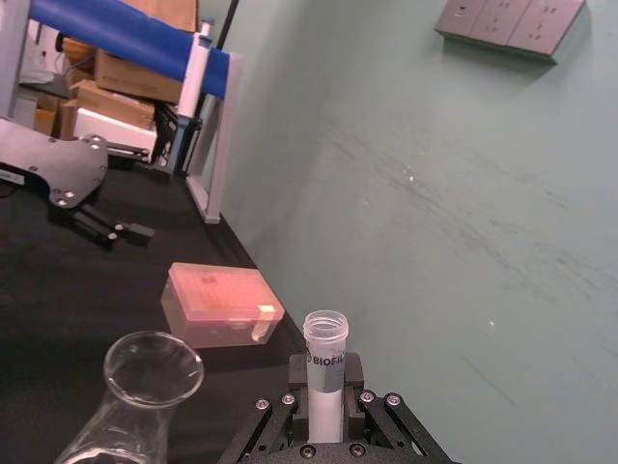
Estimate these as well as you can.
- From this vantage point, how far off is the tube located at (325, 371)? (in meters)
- 0.143 m.
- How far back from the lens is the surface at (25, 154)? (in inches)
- 11.5 in.
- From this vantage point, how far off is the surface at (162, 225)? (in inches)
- 23.2 in.
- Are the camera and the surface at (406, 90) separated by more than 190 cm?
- No.
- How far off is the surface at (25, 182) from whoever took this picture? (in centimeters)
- 29.4 cm.
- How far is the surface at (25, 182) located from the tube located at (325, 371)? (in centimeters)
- 28.8 cm.
